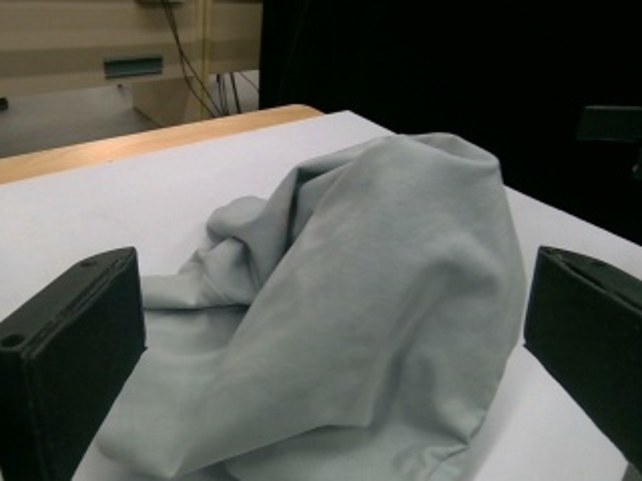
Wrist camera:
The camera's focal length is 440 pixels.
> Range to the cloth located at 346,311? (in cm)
Around 19.7cm.
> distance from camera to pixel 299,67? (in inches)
Around 57.9in.
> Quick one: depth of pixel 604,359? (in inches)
Around 3.0in.
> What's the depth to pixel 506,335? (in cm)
Around 22.5cm.
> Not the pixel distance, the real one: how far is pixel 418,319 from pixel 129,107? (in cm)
Around 209.0cm.
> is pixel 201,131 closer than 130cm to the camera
Yes.
